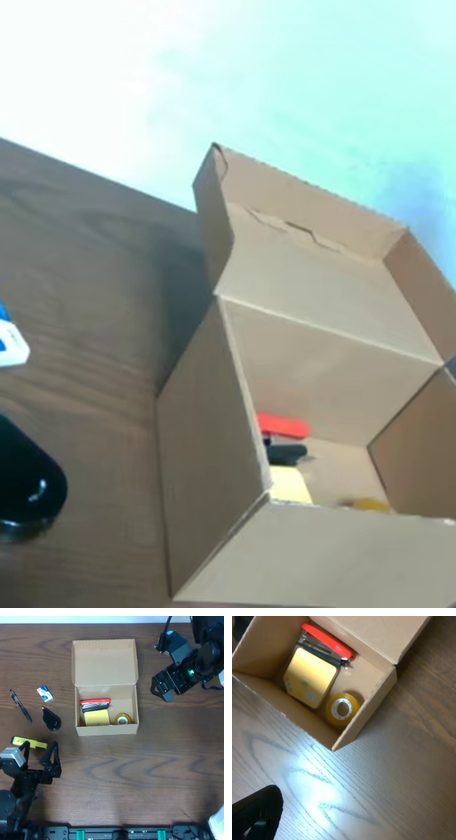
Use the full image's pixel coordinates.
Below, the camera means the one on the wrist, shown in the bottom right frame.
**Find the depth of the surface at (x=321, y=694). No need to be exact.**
14 in.

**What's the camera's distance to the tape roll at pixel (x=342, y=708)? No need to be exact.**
14 in.

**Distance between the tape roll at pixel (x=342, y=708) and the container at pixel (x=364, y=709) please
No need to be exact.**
4 in.

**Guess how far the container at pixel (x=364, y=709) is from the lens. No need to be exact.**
10 in.

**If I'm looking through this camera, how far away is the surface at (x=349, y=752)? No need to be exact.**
14 in.

